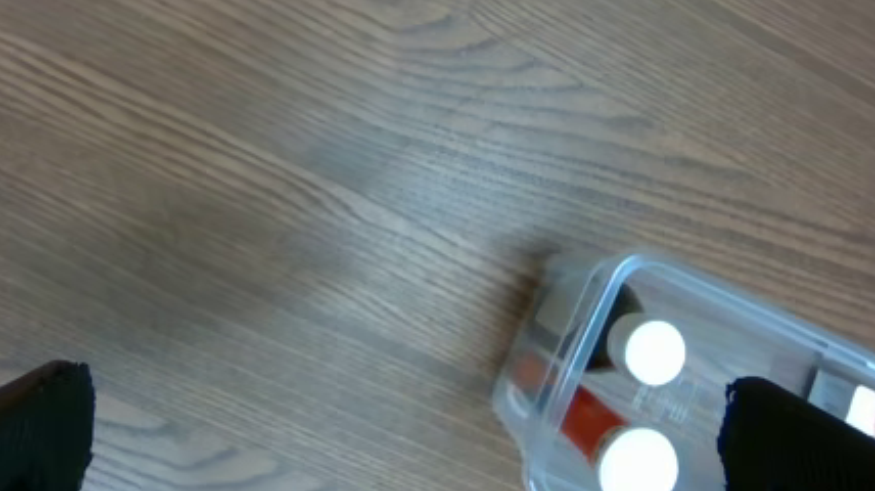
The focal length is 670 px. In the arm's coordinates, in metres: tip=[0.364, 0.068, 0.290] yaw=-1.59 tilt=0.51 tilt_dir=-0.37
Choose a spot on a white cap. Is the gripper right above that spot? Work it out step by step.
White cap: at (636, 457)
Going straight down, the gripper lands at: (307, 234)
Offset right in the picture ≈ 0.130 m
Offset up in the picture ≈ -0.082 m
Picture right, in the arm's axes = (cos(yaw), sin(yaw)) = (cos(-1.59), sin(-1.59)) = (-0.019, -1.000)
Picture up, in the arm's axes = (-sin(yaw), cos(yaw)) = (1.000, -0.019)
Move = offset right × picture right + offset up × picture up = 0.130 × (-0.019, -1.000) + (-0.082) × (1.000, -0.019) = (-0.084, -0.128) m
New position = tip + move = (0.364, 0.068) + (-0.084, -0.128) = (0.280, -0.060) m
Length of the move = √((-0.084)² + (-0.128)²) = 0.153 m
Lined up (within 0.02 m)? 0.153 ≥ 0.02, so no
